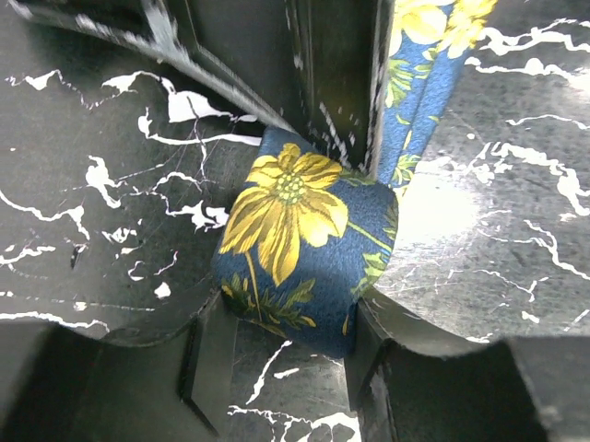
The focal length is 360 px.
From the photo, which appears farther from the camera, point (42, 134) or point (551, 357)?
point (42, 134)

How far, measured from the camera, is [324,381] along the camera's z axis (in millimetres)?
89

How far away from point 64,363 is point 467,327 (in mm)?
167

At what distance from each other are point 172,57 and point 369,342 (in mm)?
91

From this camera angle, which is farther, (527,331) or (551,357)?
(527,331)

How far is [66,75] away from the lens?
151 millimetres

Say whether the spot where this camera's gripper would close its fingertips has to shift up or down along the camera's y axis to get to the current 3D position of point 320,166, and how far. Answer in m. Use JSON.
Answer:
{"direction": "up", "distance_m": 0.036}

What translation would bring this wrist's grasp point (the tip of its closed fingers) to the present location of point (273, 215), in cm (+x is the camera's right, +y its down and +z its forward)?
(-0.4, -2.2, -5.3)

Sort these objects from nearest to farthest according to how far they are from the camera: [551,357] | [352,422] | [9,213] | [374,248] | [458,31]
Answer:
[551,357] < [352,422] < [374,248] < [458,31] < [9,213]

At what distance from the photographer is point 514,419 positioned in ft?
0.101

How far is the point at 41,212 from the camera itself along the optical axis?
152 millimetres

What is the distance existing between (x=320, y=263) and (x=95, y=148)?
0.117 m

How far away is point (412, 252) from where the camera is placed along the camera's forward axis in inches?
6.33

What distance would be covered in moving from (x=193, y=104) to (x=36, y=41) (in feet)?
0.230

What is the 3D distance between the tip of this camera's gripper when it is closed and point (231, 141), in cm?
6.1

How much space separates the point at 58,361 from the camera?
1.29 inches

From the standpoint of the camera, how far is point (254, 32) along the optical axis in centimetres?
9.6

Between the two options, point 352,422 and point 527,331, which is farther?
point 527,331

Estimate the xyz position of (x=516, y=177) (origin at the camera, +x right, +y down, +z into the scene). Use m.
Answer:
(0.101, -0.022, 0.163)

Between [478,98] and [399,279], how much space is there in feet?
0.293

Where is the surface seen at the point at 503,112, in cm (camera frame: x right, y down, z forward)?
(9.4, -5.1, 16.2)

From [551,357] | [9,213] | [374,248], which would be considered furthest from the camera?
[9,213]

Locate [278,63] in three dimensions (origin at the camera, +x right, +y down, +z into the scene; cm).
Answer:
(-0.5, -4.6, 10.2)

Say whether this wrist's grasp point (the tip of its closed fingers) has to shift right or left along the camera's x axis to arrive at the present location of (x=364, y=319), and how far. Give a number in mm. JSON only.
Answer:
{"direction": "right", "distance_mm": 19}

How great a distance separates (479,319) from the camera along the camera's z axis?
0.163 metres

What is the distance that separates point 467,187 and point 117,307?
0.536ft

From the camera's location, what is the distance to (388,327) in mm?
80
